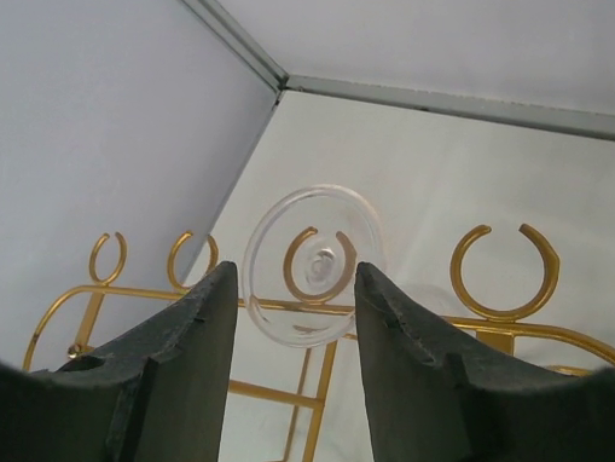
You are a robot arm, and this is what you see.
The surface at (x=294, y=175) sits 27 in from the camera.
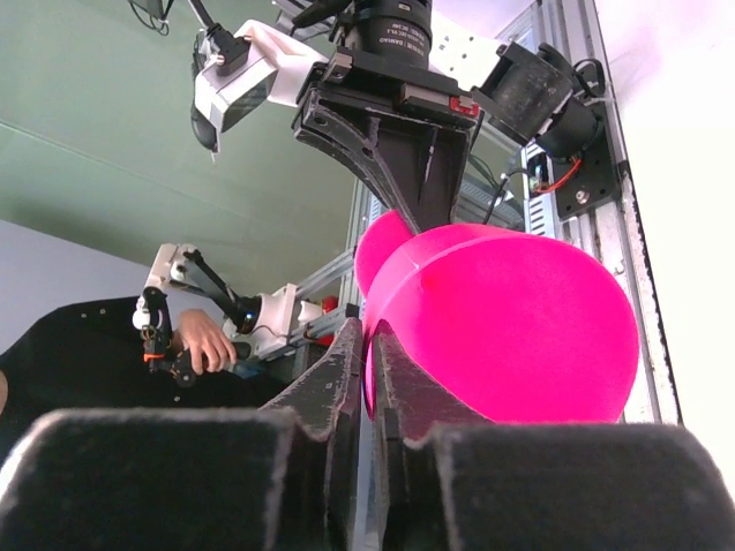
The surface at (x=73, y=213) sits 67 in from the camera.
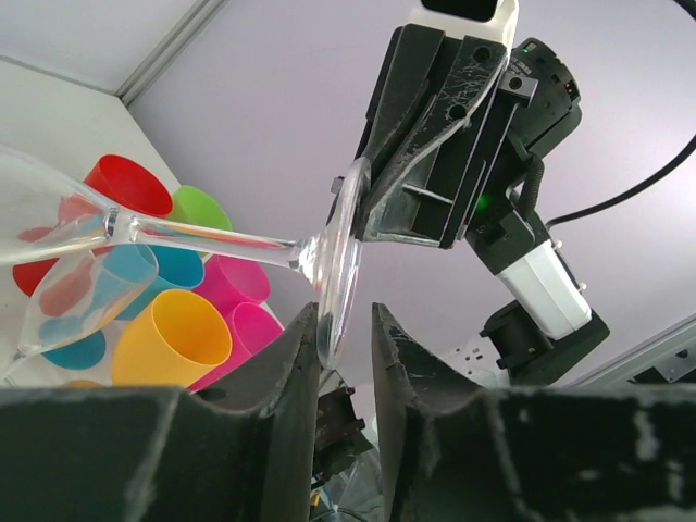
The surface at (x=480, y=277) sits 31 in from the camera.
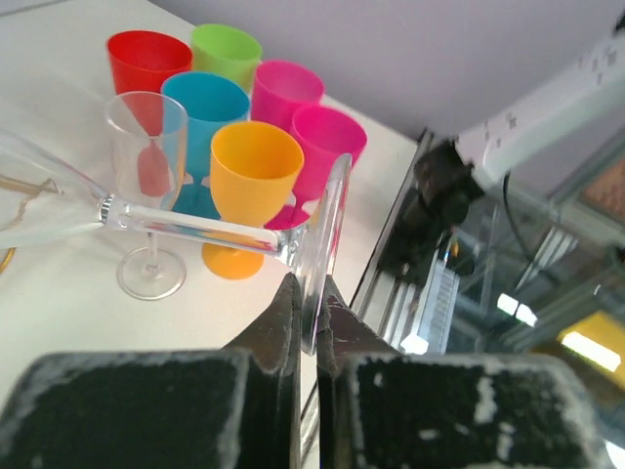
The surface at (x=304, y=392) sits 15 in from the camera.
